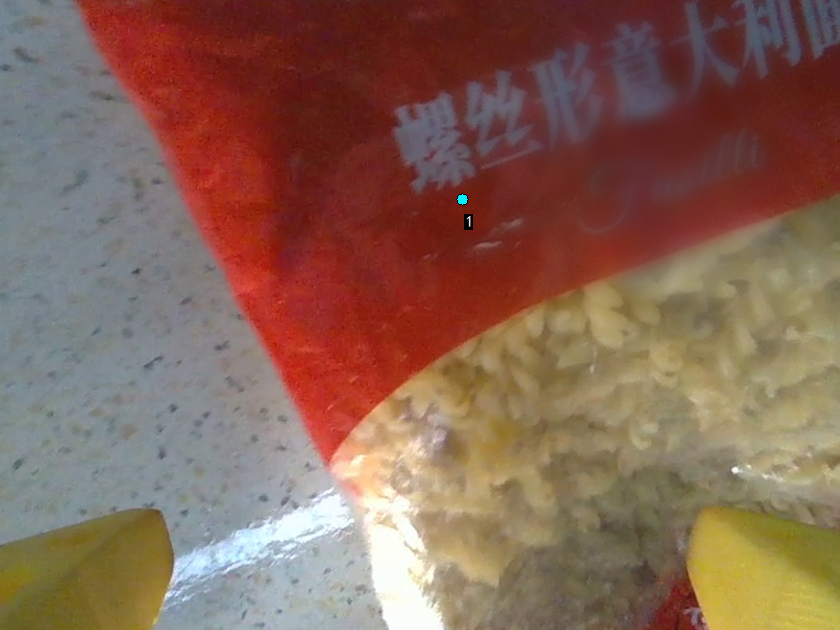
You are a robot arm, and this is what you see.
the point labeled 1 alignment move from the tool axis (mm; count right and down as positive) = [+5, -52]
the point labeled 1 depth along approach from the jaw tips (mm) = 19
